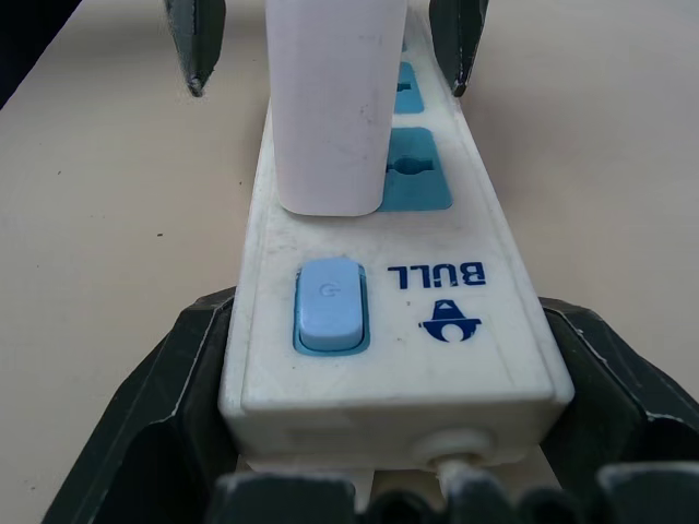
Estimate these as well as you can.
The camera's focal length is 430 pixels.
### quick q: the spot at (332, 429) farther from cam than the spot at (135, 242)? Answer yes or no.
no

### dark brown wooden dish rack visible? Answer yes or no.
no

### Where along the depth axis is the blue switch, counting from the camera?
about 7.2 cm

